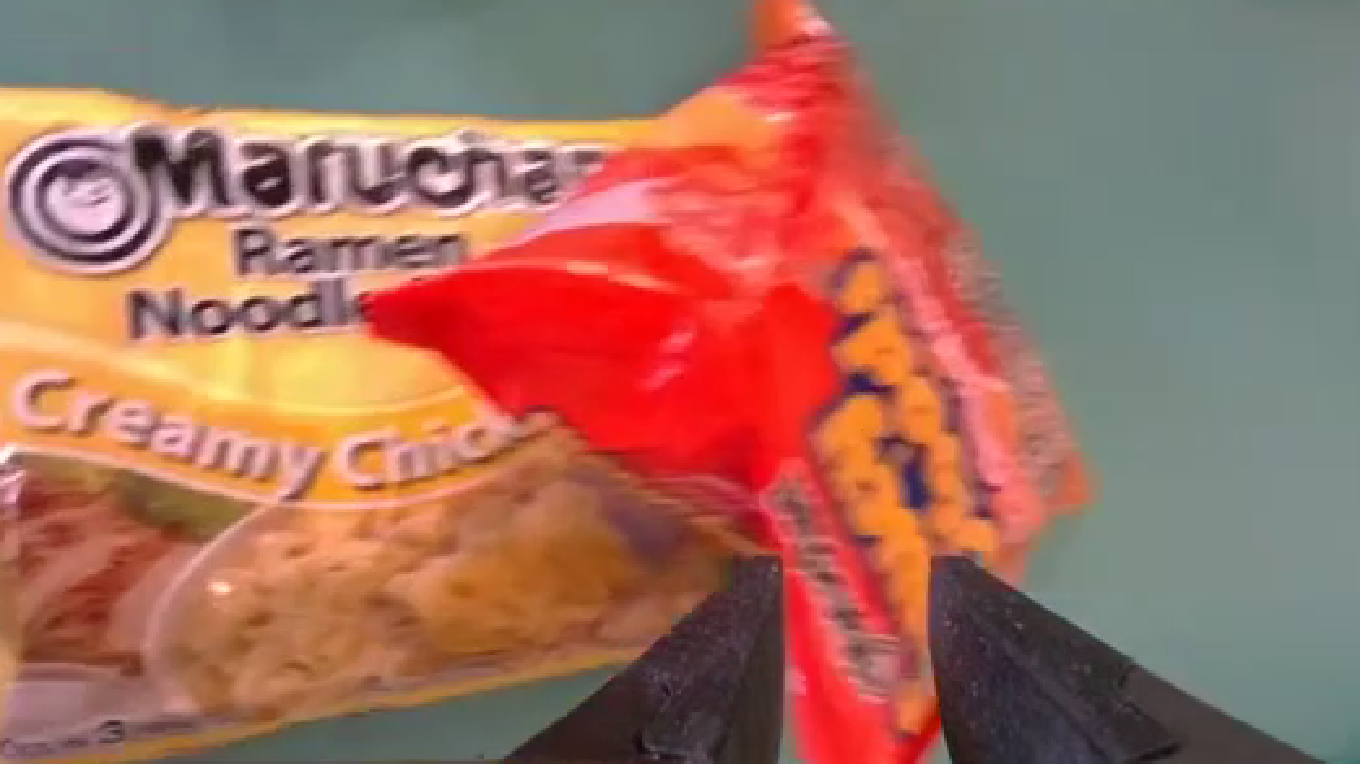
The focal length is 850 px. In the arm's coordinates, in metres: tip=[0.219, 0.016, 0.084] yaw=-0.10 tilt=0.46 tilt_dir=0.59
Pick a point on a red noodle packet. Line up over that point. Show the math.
Red noodle packet: at (828, 414)
Spot straight below the gripper: (783, 553)
Gap right in the image: about 0.010 m
Gap up in the image: about 0.022 m
Image right, in the arm's axes = (cos(yaw), sin(yaw)) = (cos(-0.10), sin(-0.10)) = (0.995, -0.100)
Image up, in the arm's axes = (-sin(yaw), cos(yaw)) = (0.100, 0.995)
Move = gap right * image right + gap up * image up = 0.010 * (0.995, -0.100) + 0.022 * (0.100, 0.995) = (0.012, 0.021) m
Target = tip + move = (0.219, 0.016) + (0.012, 0.021) = (0.231, 0.037) m
Length of the move = sqrt(0.012^2 + 0.021^2) = 0.024 m
Lined up before moving (within 0.02 m)? 0.024 >= 0.02, so no
